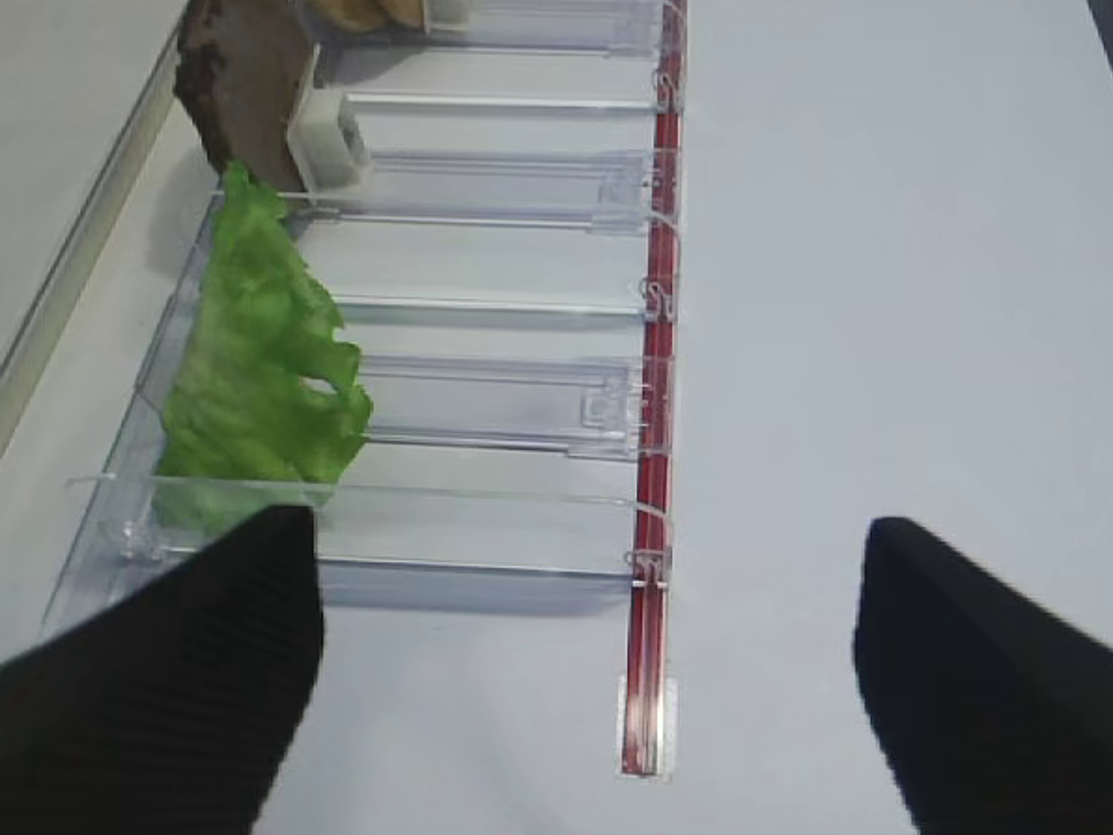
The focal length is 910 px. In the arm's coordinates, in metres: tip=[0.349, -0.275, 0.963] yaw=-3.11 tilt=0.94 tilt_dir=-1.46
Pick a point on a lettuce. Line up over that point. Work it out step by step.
Lettuce: at (267, 406)
Going straight down, the gripper lands at: (651, 761)
Offset right in the image ≈ -0.110 m
Offset up in the image ≈ 0.091 m
Image right, in the arm's axes = (cos(yaw), sin(yaw)) = (cos(-3.11), sin(-3.11)) = (-1.000, -0.032)
Image up, in the arm's axes = (-sin(yaw), cos(yaw)) = (0.032, -1.000)
Move = offset right * image right + offset up * image up = -0.110 * (-1.000, -0.032) + 0.091 * (0.032, -1.000) = (0.113, -0.087) m
Goal = tip + move = (0.349, -0.275) + (0.113, -0.087) = (0.462, -0.362) m
Length of the move = sqrt(0.113^2 + (-0.087)^2) = 0.143 m
Lined up already (within 0.02 m)? 0.143 >= 0.02, so no
